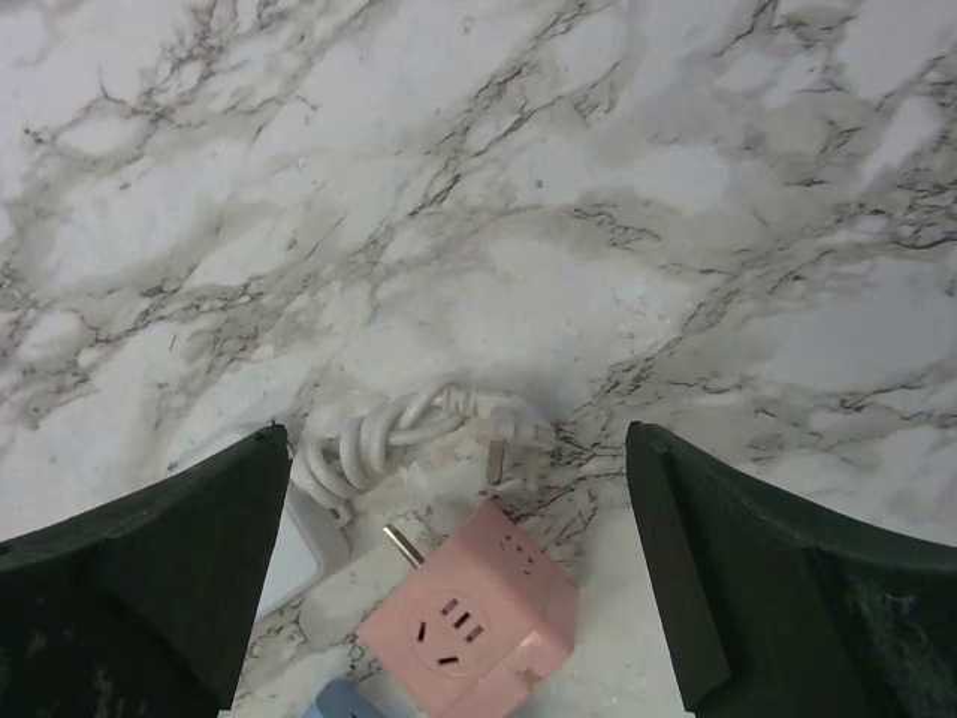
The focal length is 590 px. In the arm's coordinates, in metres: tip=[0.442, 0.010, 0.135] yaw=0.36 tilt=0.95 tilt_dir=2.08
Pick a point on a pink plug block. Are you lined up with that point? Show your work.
Pink plug block: pixel (476, 627)
Going straight down, the gripper lands at: (516, 424)
Gap right in the picture ≈ -0.010 m
Gap up in the picture ≈ -0.070 m
Picture right, in the arm's axes = (cos(yaw), sin(yaw)) = (cos(0.36), sin(0.36)) = (0.936, 0.352)
Picture up, in the arm's axes = (-sin(yaw), cos(yaw)) = (-0.352, 0.936)
Move = gap right × picture right + gap up × picture up = -0.010 × (0.936, 0.352) + (-0.070) × (-0.352, 0.936) = (0.015, -0.069) m
New position = tip + move = (0.442, 0.010) + (0.015, -0.069) = (0.457, -0.059) m
Length of the move = √(0.015² + (-0.069)²) = 0.071 m
Lined up (within 0.02 m)? 0.071 ≥ 0.02, so no
